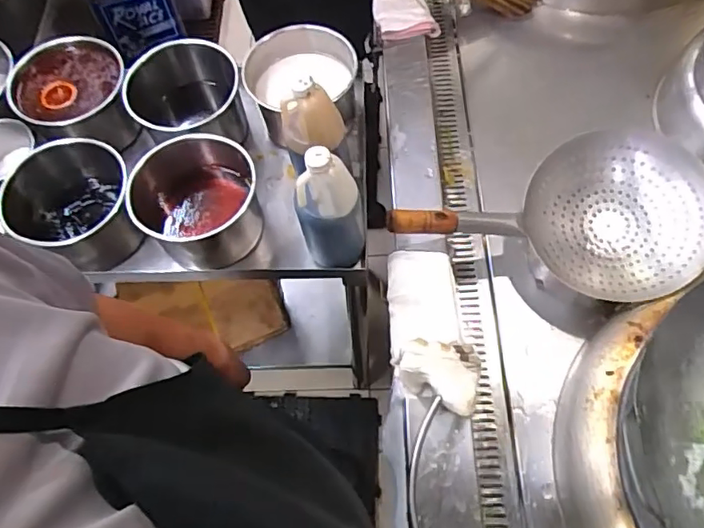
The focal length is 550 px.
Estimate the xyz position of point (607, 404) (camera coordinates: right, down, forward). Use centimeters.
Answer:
(31.1, 17.1, 67.4)

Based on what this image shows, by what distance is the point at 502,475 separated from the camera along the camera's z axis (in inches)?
29.03

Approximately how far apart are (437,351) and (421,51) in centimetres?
55.6

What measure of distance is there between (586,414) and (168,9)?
154.4cm

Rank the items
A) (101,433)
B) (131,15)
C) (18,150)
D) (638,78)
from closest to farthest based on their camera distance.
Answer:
(101,433) → (18,150) → (638,78) → (131,15)

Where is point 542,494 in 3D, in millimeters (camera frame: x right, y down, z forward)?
(252, 305, 732)

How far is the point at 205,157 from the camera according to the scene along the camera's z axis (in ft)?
2.675

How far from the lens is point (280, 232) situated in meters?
0.856

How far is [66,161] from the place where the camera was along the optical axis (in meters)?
0.796

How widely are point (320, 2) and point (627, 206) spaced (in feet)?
2.388

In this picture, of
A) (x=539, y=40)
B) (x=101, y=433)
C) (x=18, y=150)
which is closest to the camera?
(x=101, y=433)

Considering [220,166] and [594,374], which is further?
[220,166]

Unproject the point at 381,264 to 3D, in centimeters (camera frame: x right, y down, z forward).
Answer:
(8.8, 0.1, 166.3)

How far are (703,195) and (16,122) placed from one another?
3.261 ft

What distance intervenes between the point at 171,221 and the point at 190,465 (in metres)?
0.580

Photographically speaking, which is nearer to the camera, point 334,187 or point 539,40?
point 334,187

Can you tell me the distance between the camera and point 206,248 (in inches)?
31.65

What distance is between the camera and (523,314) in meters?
0.841

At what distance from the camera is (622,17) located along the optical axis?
1044mm

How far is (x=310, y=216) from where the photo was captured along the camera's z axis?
2.253 ft

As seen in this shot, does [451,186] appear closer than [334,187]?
No

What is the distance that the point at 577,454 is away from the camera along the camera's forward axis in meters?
0.683

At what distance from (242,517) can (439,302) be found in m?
0.503
